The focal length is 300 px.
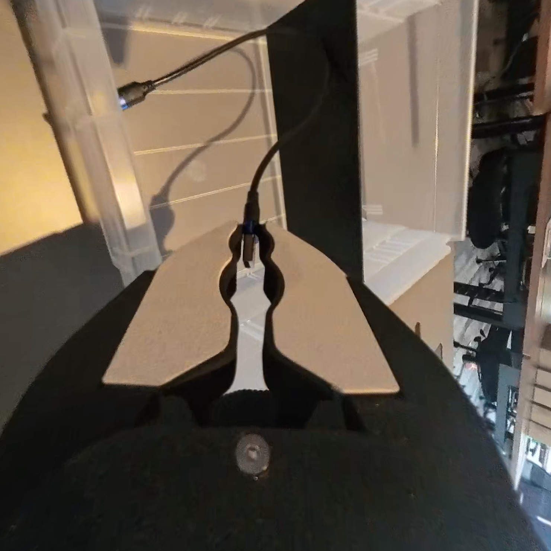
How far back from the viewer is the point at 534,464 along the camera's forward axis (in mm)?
4499

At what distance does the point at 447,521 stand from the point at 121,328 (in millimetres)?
72

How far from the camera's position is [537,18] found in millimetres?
1146

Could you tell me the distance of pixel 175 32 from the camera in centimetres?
17.0

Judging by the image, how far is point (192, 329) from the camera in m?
0.08

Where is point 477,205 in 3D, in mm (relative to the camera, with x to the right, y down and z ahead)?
(1176, -434, 1844)

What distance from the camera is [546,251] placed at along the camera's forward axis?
1488 millimetres

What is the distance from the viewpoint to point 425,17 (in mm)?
240

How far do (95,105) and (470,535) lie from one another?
0.16m

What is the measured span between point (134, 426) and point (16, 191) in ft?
0.49

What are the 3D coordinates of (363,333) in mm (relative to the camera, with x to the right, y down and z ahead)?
(22, 14, 82)

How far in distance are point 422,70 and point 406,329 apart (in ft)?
0.93

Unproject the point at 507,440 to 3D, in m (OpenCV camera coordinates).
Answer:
(1.499, 1.054, 2.256)

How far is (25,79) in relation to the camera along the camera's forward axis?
5.04 inches

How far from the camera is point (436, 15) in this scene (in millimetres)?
236

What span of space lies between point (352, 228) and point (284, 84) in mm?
120

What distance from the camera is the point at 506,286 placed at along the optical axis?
5.589 feet

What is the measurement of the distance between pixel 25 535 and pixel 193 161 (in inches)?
7.76
